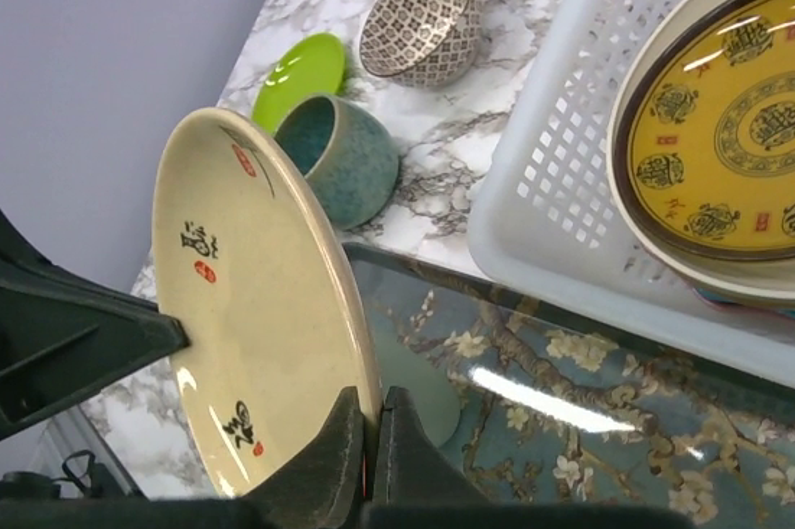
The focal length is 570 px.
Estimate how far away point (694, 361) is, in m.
0.307
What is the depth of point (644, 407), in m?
0.317
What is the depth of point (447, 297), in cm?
42.8
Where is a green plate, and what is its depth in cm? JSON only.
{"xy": [313, 67], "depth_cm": 64.2}
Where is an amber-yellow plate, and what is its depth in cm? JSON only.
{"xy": [736, 143], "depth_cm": 27.6}
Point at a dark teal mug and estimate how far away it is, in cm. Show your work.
Position in the image: (345, 153)
Edge pixels: (306, 98), (381, 208)
Apparent size = √((381 − 306)² + (208 − 98)²) = 133 px
Actual size ≈ 11.5 cm
Distance from the camera = focal length × actual size / apparent size = 570 × 11.5 / 133 = 49.3 cm
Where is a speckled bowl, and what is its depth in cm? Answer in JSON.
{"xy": [422, 30], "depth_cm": 51.7}
